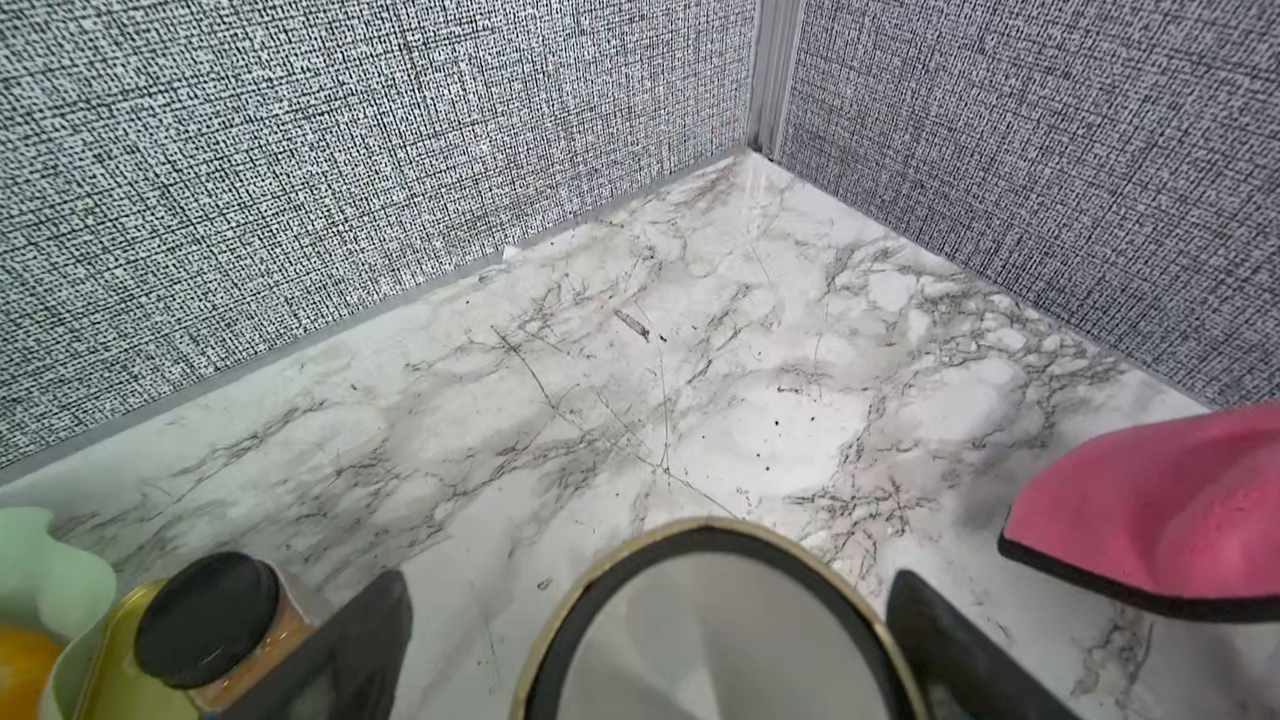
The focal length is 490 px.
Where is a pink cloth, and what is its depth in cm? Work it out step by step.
Position in the image: (1183, 508)
Edge pixels: (1166, 422), (1166, 595)
Span in pixels = 595 - 422 = 173 px
Physical span ≈ 7.2 cm
Depth = focal length * physical span / span in pixels = 490 * 7.2 / 173 = 20.4 cm
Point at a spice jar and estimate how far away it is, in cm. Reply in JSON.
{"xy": [231, 615], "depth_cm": 18.5}
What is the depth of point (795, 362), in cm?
37.6
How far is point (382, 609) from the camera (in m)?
0.085
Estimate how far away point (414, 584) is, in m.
0.278
